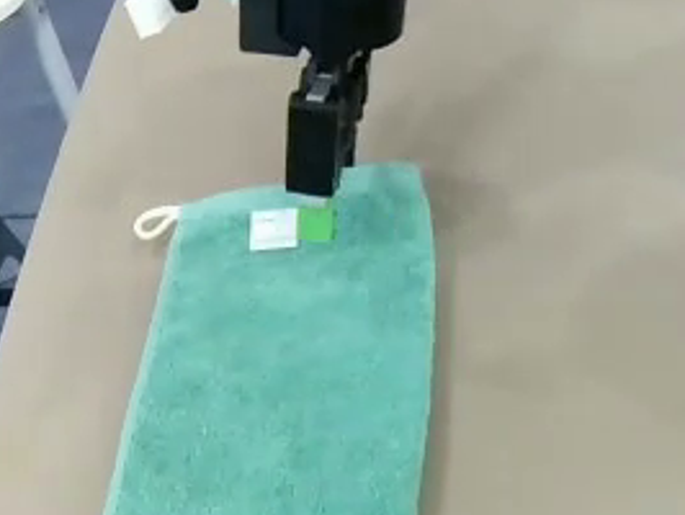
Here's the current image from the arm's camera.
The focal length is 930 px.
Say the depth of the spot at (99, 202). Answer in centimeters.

66.6cm

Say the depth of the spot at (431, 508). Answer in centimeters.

46.2cm

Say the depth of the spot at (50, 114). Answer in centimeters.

234.9cm

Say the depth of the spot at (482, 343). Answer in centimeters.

52.7cm

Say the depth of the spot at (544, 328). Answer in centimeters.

52.8cm

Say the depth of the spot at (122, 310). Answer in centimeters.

58.8cm

